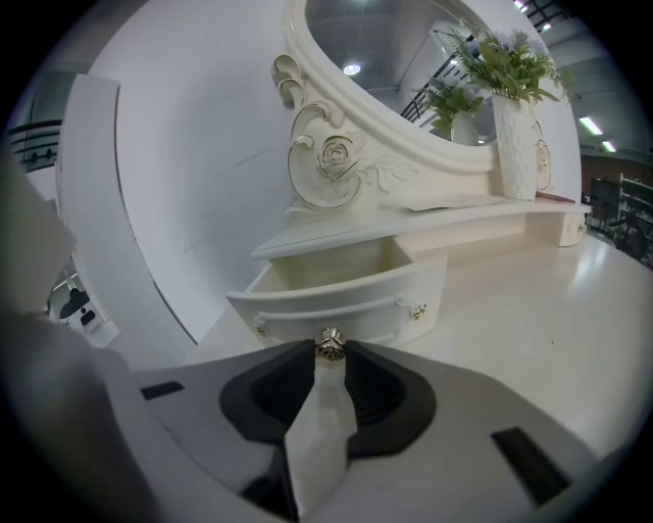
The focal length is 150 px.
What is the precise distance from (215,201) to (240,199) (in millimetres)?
72

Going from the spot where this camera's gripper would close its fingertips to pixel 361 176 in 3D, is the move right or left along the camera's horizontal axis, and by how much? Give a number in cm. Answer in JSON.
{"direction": "right", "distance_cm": 5.9}

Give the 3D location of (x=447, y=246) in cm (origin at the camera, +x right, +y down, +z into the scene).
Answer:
(22.2, -3.4, 24.9)

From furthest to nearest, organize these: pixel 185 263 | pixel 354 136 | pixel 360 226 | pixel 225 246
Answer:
pixel 185 263 > pixel 225 246 > pixel 354 136 > pixel 360 226

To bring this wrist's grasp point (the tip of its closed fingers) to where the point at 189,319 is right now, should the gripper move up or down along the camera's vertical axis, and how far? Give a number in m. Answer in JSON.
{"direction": "down", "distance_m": 0.178}

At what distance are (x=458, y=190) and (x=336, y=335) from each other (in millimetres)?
314

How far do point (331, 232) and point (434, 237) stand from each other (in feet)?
0.70

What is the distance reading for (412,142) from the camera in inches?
7.44

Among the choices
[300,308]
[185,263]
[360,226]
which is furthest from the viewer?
[185,263]

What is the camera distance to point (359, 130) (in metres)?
0.20

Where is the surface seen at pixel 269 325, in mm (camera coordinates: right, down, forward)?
(-48, 49, 115)

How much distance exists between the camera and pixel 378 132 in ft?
0.63

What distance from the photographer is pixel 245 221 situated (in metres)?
0.32

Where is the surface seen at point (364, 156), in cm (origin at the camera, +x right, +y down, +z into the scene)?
(5.6, -17.2, 21.4)

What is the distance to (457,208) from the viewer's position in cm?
12.9

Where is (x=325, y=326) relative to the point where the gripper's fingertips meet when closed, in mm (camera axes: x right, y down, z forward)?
(4, -7, 4)

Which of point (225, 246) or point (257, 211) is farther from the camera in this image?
point (225, 246)

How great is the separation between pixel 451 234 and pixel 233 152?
46.7 cm

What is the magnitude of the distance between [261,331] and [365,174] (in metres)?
0.26

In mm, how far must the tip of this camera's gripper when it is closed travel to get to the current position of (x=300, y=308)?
25

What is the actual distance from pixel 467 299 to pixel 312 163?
0.29 m

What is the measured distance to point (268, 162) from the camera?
0.858ft

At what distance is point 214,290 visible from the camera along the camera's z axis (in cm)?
41.0

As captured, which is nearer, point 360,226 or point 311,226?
point 360,226

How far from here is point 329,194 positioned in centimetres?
24.5

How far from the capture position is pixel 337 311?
0.11 m

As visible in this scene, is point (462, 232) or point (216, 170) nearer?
point (462, 232)
